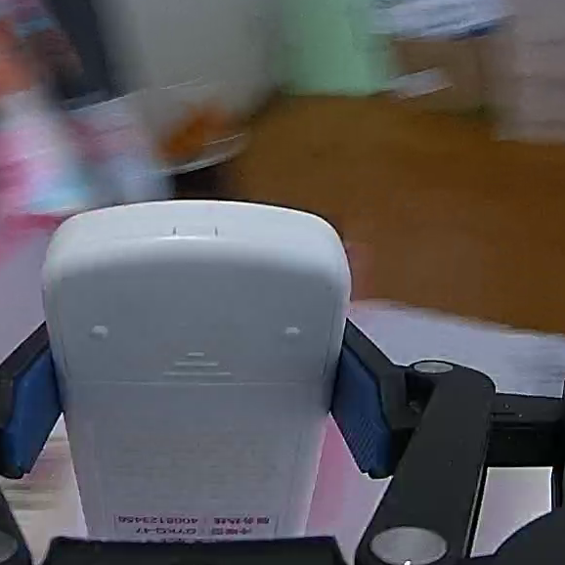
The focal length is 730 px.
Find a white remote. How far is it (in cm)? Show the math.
Pixel: (194, 336)
Edge pixels: (57, 372), (337, 368)
Span in pixels = √((337 - 57)² + (372 - 368)²) = 280 px
Physical span ≈ 4.6 cm
Distance from the camera = focal length × physical span / span in pixels = 730 × 4.6 / 280 = 12.0 cm
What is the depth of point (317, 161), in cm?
217.1
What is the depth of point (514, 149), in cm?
195.2
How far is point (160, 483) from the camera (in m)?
0.127
